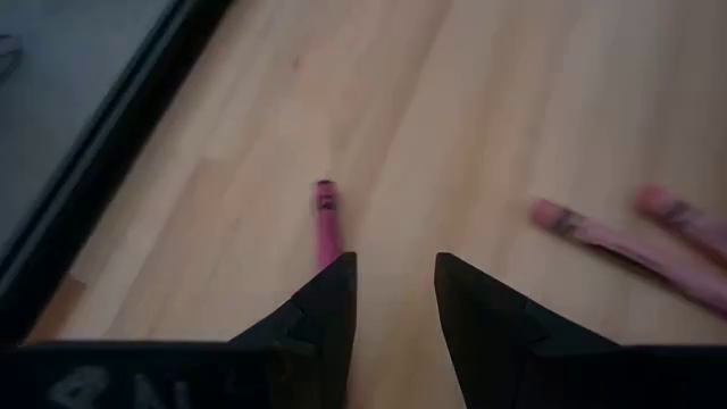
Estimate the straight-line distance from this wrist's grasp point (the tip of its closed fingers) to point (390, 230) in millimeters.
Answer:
36

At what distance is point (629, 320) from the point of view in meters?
0.11

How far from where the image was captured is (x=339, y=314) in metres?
0.07

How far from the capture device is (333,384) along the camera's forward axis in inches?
2.71

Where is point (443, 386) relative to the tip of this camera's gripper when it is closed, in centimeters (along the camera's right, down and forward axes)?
(1.5, 3.9, 1.0)

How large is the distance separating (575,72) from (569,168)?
44 mm

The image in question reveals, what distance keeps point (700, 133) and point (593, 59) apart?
47 mm

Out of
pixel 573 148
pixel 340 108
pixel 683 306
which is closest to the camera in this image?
pixel 683 306

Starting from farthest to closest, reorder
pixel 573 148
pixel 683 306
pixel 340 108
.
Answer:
pixel 340 108 → pixel 573 148 → pixel 683 306

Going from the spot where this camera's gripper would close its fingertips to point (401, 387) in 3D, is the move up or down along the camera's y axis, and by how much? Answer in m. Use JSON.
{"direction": "down", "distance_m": 0.041}

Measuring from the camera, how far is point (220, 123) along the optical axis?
0.19 metres

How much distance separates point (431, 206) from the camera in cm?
14.3

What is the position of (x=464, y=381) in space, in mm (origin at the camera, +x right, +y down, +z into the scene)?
(23, 41, 86)

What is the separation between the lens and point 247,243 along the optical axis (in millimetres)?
157

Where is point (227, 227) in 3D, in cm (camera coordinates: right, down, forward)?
(-6.1, 0.9, 16.2)

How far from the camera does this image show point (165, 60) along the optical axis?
0.644 feet

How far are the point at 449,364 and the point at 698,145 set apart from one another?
115mm

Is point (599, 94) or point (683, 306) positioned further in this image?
point (599, 94)

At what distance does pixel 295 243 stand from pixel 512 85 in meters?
0.11

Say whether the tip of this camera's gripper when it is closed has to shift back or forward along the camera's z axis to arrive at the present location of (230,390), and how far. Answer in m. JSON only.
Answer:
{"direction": "back", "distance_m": 0.075}

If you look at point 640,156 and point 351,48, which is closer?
point 640,156

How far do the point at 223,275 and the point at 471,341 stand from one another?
0.365 feet

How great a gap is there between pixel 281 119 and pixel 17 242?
0.13 m

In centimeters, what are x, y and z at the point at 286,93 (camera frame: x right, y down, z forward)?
(-3.9, -5.7, 18.3)

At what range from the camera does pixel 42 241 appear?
167 mm

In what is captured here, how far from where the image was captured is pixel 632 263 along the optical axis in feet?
0.39
